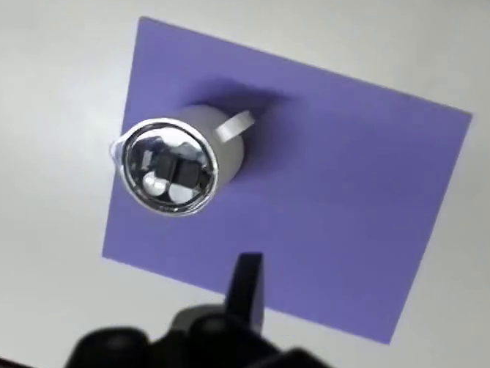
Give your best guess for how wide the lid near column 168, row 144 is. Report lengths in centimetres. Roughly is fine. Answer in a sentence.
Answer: From the image, the width of the lid near column 168, row 144 is estimated at 9 cm.
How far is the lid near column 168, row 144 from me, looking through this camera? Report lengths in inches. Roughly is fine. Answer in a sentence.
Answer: Along the camera's viewing axis, the lid near column 168, row 144 is 18 in out.
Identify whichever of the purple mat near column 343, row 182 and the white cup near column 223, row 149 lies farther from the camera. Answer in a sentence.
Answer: Comparing the purple mat near column 343, row 182 with the white cup near column 223, row 149, the object at greater depth is the purple mat.
